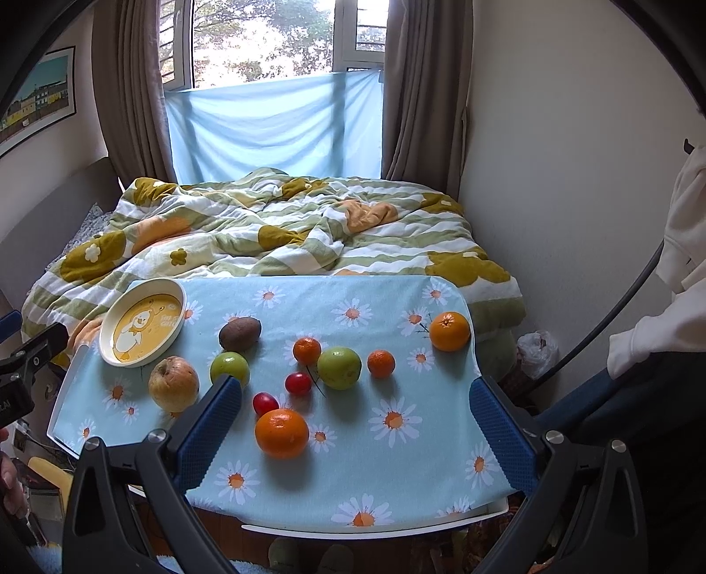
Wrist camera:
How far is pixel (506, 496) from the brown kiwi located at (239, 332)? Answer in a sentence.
That's roughly 40.4 cm.
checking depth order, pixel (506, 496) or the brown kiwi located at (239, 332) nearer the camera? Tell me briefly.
Going with pixel (506, 496).
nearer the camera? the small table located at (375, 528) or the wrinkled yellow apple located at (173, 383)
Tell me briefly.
Looks like the small table.
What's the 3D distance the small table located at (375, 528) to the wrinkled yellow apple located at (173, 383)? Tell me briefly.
Estimated: 27.8 cm.
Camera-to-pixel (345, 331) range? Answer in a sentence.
It's 40.0 cm away.
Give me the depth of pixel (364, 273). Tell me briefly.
Depth: 72.7 cm.
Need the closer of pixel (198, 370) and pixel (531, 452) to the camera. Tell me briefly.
Pixel (531, 452), it seems.
